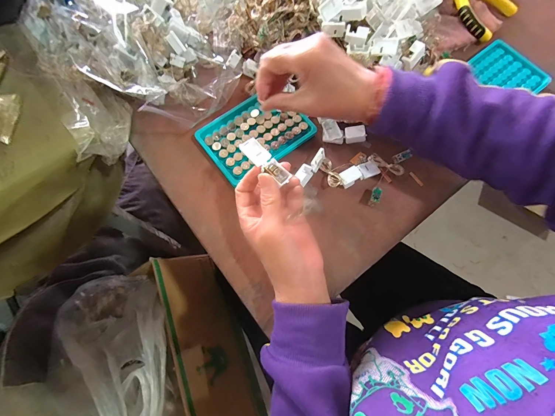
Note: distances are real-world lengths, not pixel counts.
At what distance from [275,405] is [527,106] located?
0.347 metres

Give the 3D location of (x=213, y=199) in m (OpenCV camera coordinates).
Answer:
(-0.081, -0.011, 0.354)

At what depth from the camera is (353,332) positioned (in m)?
0.536

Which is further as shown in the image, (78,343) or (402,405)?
(78,343)

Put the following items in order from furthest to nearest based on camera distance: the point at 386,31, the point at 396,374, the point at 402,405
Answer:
the point at 386,31 > the point at 396,374 > the point at 402,405

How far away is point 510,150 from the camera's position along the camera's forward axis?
246 millimetres

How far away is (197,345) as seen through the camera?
54.0cm

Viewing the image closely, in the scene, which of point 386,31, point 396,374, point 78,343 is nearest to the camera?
point 396,374

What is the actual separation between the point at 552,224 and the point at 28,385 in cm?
88.7

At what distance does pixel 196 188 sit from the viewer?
35.8cm

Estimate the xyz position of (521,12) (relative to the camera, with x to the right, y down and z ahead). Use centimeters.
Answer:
(38.4, -30.8, 44.4)

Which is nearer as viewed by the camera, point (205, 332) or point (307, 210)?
point (307, 210)

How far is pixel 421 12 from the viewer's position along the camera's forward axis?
1.073ft

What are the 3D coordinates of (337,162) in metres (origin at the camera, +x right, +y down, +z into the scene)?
(0.078, -0.059, 0.365)

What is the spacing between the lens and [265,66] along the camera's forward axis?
26.7cm

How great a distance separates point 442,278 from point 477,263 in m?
0.725

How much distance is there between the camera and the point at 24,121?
34.5cm

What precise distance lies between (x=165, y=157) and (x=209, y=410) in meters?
0.439

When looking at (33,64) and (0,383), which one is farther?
(0,383)

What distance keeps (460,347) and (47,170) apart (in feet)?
1.507

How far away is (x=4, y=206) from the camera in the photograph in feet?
1.041

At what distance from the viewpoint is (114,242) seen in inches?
28.62

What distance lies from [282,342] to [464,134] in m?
0.254
